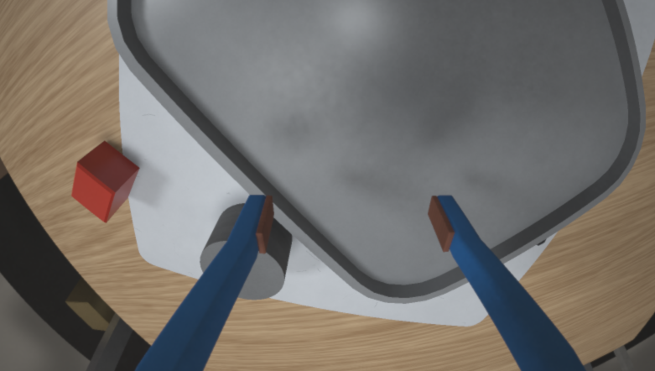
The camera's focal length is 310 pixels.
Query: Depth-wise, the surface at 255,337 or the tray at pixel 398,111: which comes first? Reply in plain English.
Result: The tray at pixel 398,111, I think.
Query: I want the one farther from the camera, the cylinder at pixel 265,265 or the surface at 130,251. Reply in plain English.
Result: That's the surface at 130,251.
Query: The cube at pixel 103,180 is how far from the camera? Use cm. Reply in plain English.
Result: Estimated at 13.9 centimeters.
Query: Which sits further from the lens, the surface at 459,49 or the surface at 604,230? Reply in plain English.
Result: The surface at 604,230 sits farther back.
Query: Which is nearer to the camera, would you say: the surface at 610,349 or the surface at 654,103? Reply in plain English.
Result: The surface at 654,103.
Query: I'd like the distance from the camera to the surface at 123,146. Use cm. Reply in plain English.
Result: 15.8 centimeters or so.
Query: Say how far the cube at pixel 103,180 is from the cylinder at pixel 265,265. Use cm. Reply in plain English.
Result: That's roughly 10.3 centimeters.
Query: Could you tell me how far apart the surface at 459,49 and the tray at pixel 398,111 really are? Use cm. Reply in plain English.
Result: roughly 4.2 centimeters
